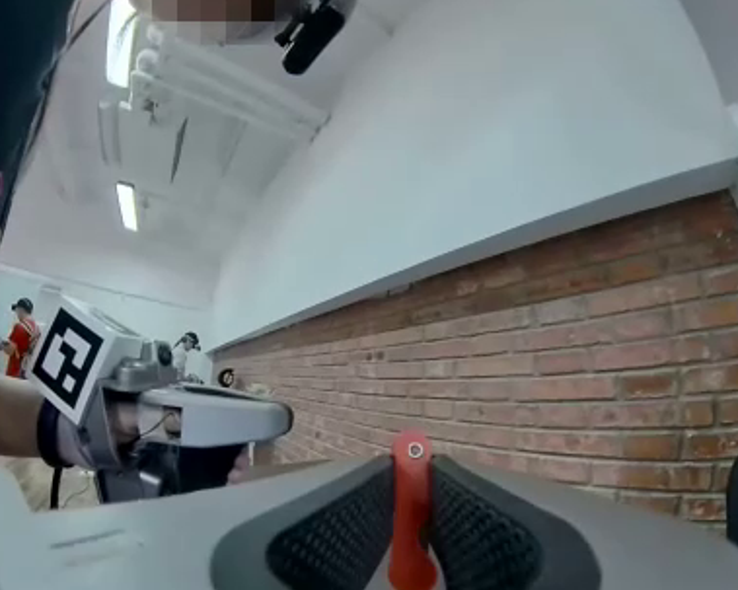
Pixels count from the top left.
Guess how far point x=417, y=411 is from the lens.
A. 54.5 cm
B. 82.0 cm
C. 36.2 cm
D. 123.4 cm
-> B
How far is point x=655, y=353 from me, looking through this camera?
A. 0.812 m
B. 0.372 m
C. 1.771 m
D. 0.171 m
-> B
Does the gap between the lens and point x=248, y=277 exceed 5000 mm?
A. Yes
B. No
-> B
